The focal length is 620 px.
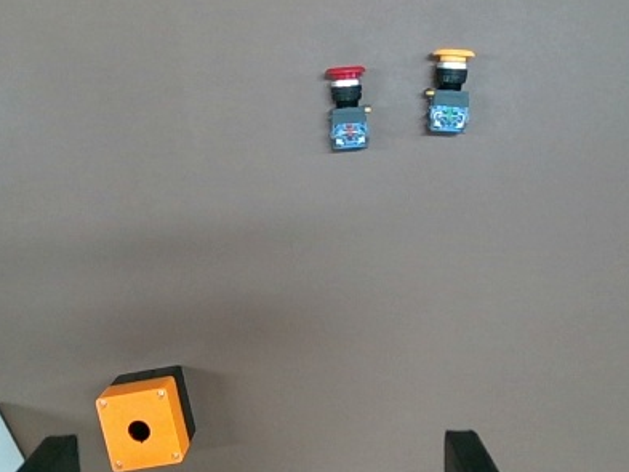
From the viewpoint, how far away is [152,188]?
0.622m

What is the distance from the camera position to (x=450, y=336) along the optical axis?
637 millimetres

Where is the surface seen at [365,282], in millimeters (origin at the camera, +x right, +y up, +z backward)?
(51, -47, -631)

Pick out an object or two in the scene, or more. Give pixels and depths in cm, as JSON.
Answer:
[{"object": "red-capped button", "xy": [346, 103], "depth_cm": 58.2}]

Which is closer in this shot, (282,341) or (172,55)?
(172,55)

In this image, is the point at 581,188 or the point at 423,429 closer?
the point at 581,188

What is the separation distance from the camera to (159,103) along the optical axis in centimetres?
60.8

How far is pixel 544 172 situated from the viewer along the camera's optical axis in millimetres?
607

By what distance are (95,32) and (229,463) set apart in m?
0.467

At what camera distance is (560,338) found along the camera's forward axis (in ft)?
2.079

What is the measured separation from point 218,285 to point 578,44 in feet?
1.390

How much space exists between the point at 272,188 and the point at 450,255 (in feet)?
0.623

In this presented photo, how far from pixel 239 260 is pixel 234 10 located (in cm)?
24.6

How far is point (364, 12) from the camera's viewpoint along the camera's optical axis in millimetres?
588

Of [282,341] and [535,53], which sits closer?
[535,53]

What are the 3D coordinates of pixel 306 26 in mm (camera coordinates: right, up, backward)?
(-8, 203, -592)

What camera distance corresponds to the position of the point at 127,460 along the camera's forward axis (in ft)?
1.981

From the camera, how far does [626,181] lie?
1.987ft
